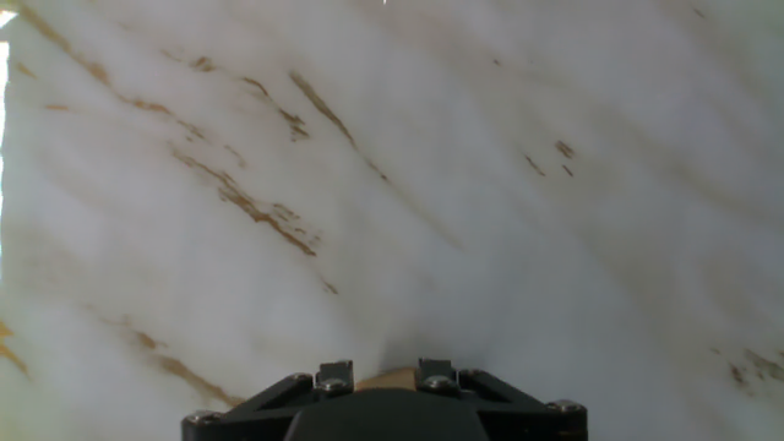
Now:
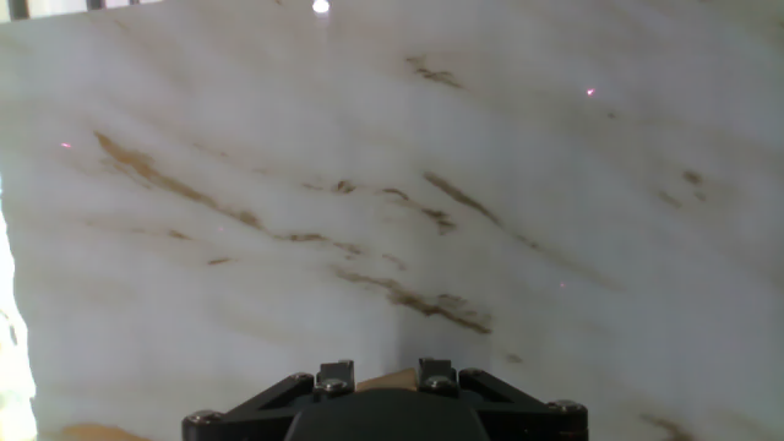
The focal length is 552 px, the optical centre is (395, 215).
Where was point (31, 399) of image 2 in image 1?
out of view
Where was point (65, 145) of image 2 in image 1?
out of view
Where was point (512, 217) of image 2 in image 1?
[370, 143]
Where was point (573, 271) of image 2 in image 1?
[418, 216]
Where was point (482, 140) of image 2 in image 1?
[359, 53]
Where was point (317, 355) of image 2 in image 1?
[133, 230]
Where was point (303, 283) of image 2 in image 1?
[137, 153]
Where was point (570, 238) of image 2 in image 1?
[424, 180]
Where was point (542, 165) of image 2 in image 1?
[415, 97]
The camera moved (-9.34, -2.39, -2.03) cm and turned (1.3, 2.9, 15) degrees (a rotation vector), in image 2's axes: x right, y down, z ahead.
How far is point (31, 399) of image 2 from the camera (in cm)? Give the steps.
Match in image 1: out of view, so can't triangulate
Depth by eye ≈ 27.7 cm
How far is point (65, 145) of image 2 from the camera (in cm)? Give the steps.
Match in image 1: out of view, so can't triangulate
Depth by eye ≈ 27.7 cm
